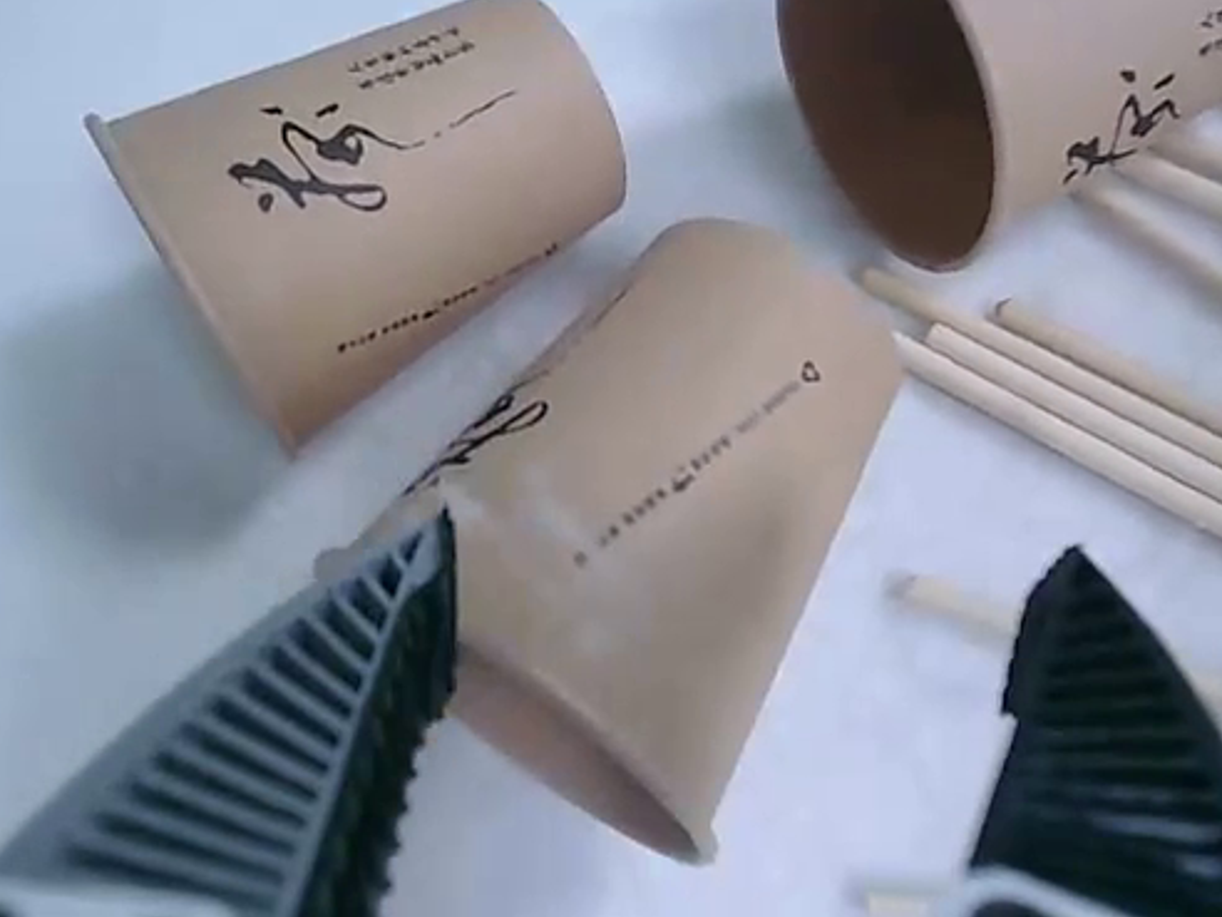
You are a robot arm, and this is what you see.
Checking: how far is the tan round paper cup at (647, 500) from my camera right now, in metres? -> 0.161
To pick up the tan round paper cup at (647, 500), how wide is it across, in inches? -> 2.3
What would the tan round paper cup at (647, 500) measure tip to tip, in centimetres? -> 9.8
